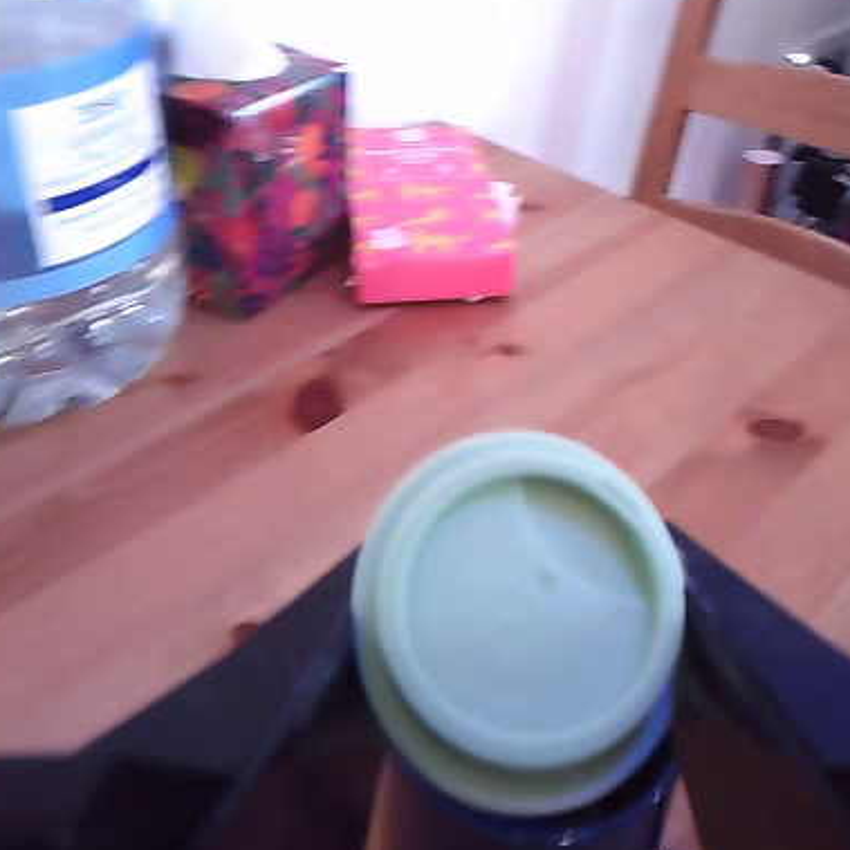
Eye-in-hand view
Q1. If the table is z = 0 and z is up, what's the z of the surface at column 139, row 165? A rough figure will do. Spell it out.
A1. Five inches.

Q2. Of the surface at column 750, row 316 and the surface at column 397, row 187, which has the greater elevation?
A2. The surface at column 397, row 187.

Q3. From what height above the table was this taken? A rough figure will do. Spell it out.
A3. Thirteen inches.

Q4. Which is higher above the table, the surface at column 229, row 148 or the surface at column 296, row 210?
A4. The surface at column 229, row 148.

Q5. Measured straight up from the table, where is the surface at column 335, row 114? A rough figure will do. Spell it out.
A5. Four inches.

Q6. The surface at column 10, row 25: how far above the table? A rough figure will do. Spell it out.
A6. Seven inches.

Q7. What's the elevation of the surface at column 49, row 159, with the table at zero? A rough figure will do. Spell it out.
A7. Five inches.

